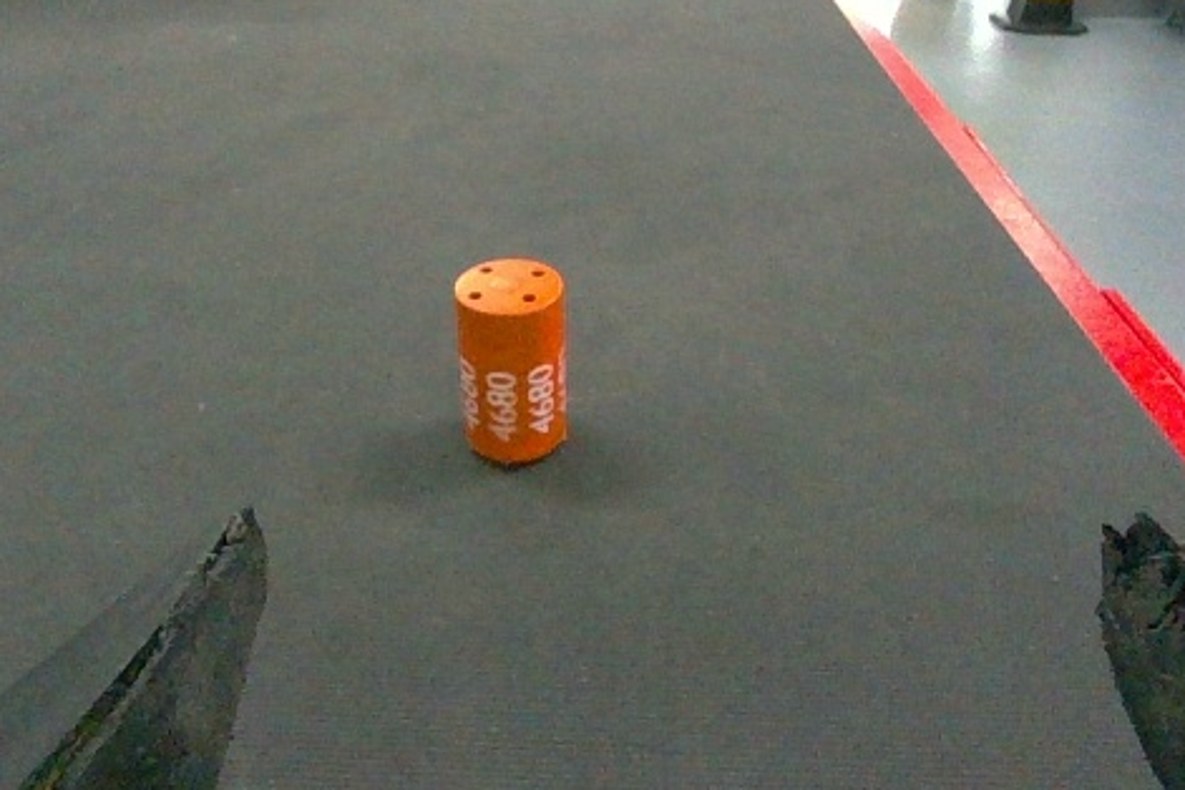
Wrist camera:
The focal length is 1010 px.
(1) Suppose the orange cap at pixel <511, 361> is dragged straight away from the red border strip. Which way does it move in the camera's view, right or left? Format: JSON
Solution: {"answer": "left"}
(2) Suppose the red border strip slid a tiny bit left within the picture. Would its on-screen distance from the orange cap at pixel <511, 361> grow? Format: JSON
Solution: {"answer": "no"}
